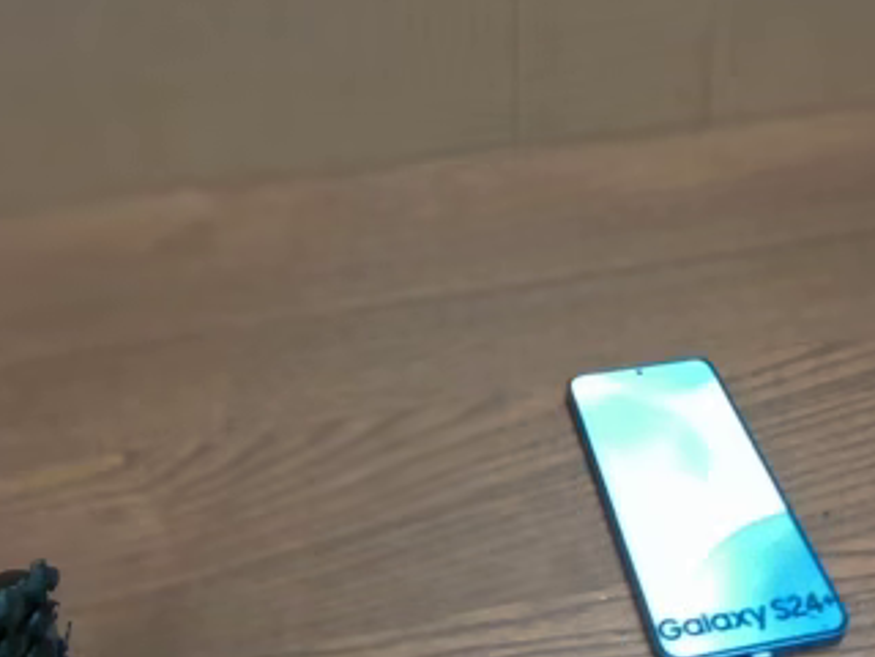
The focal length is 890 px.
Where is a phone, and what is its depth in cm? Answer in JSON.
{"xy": [736, 592], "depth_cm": 34.6}
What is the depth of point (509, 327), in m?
0.491
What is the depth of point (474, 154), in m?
0.646
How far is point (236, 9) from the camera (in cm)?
55.9
